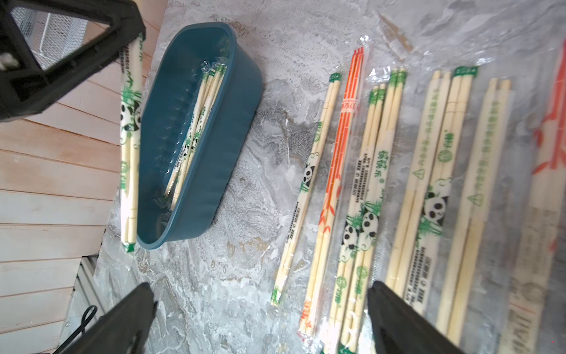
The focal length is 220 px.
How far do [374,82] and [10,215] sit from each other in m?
0.684

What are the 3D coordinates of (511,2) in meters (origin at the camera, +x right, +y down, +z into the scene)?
(0.145, -0.104, 0.153)

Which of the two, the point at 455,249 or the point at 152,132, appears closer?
the point at 455,249

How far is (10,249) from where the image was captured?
41.5 cm

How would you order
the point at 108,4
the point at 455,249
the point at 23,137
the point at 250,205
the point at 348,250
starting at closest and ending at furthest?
the point at 108,4 < the point at 455,249 < the point at 348,250 < the point at 250,205 < the point at 23,137

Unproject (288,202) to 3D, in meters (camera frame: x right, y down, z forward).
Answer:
(0.004, 0.022, 0.219)

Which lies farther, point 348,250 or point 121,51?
point 348,250

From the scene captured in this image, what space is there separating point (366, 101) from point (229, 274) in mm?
213

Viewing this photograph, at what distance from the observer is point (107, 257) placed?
1.425 feet

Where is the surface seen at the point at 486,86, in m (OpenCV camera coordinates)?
(0.129, -0.054, 0.152)

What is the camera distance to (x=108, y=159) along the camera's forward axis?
522mm

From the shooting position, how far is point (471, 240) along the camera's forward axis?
0.469 feet

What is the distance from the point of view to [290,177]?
0.223 m

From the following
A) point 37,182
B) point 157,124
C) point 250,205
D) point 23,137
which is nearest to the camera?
point 250,205

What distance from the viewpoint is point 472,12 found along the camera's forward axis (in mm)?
163

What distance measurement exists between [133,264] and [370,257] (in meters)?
0.391

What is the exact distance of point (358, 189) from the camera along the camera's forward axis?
0.181 m

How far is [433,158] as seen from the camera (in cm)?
16.0

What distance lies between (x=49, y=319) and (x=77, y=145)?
39.3 centimetres

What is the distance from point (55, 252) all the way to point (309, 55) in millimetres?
667

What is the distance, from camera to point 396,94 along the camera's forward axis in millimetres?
179

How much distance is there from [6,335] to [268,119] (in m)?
0.714

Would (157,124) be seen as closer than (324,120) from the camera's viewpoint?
No
